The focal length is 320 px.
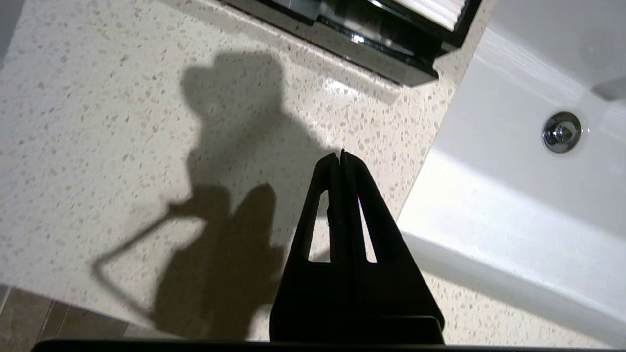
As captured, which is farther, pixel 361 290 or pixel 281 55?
pixel 281 55

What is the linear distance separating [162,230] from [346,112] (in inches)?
6.77

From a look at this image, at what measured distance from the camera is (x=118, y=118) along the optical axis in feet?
0.771

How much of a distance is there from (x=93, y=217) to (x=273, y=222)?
13.7 cm

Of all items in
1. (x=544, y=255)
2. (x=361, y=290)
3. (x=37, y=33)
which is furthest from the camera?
(x=544, y=255)

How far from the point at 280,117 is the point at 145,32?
115 mm

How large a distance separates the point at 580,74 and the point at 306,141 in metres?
0.363

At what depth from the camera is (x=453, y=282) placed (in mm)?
289

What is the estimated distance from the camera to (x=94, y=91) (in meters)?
0.231

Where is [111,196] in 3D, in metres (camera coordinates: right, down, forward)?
(-0.153, 0.012, 0.242)

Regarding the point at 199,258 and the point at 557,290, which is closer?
the point at 199,258

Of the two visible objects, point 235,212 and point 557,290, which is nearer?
point 235,212

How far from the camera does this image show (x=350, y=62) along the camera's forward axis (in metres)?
0.251

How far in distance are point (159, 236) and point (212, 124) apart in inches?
3.83

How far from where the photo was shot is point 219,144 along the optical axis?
0.246m

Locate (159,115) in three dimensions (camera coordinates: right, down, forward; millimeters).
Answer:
(-114, -49, 238)

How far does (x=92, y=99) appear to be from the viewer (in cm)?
23.2

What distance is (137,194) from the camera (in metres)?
0.244

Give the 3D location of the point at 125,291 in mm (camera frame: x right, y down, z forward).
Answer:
(-149, 88, 253)

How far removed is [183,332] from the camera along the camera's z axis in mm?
264

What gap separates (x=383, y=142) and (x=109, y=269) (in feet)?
0.789

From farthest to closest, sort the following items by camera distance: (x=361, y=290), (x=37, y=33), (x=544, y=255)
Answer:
(x=544, y=255)
(x=37, y=33)
(x=361, y=290)

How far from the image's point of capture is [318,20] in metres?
0.199
